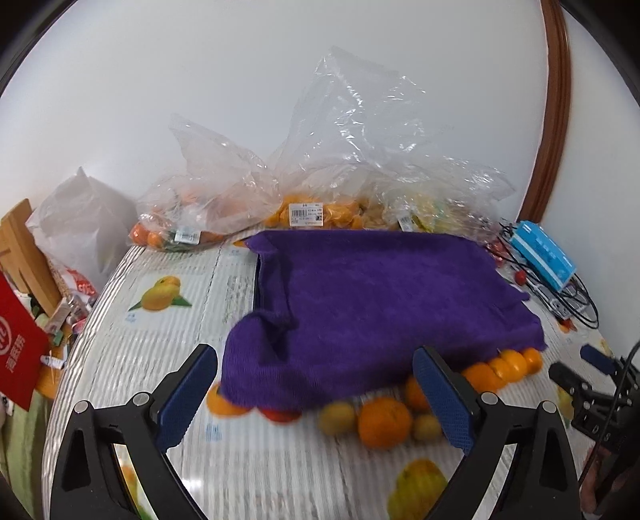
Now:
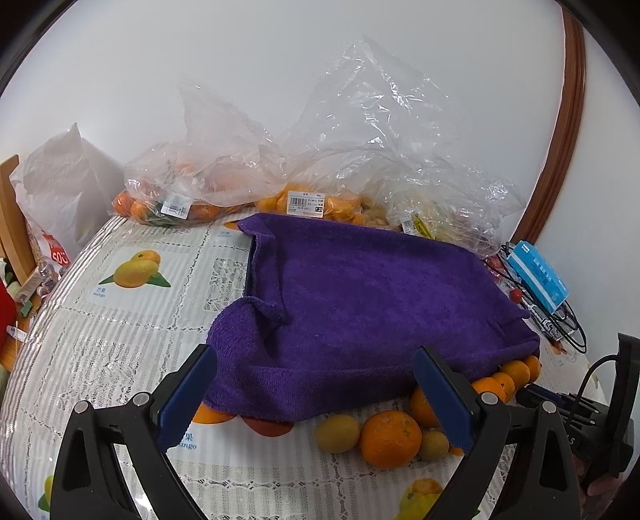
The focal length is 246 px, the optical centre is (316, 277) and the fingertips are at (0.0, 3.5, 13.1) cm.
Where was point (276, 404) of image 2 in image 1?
[286, 397]
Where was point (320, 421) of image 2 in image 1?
[323, 409]
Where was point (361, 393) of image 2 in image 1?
[361, 382]
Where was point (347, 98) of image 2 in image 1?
[324, 115]
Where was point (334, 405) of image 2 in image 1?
[337, 394]
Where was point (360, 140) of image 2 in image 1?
[340, 155]
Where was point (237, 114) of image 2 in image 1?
[228, 145]
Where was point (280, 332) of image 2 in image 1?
[288, 335]
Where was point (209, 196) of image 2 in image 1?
[215, 222]
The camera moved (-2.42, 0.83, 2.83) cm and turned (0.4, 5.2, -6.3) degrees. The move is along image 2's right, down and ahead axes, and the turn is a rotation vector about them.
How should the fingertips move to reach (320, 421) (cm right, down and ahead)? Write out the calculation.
Same point in image 1: (323, 409)
Lens distortion: large, but it has little effect on this depth
Without the rotation = (323, 409) rotated by (-0.4, -5.2, 6.3) degrees = (286, 411)
Parallax in x = 286 - 320 = -34 px
Pixels from centre = 286 - 316 = -30 px
Depth = (focal length * move right - pixels from centre * move ahead) / parallax = (246 * (-2.42) - (-30) * 2.83) / (-34) = (-595.32 - (-84.9)) / (-34) = -510.42 / (-34) = 15.0 cm
Right of the camera ≈ 0.3 cm
Down from the camera ≈ 9.9 cm
Offset = (right, down, depth) - fingertips = (0.3, 9.9, 15.0) - (0.0, 3.5, 13.1) = (0.3, 6.4, 1.9) cm
Between the fingers? no
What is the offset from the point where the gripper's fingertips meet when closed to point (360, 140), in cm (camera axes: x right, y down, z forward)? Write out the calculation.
Same point in image 1: (340, 155)
Lens distortion: too large to triangulate
Depth by eye ≈ 19.2 cm
Right of the camera ≈ 4.0 cm
Down from the camera ≈ -12.2 cm
Offset = (right, down, depth) - fingertips = (4.0, -12.2, 19.2) - (0.0, 3.5, 13.1) = (4.0, -15.7, 6.1) cm
Between the fingers? no
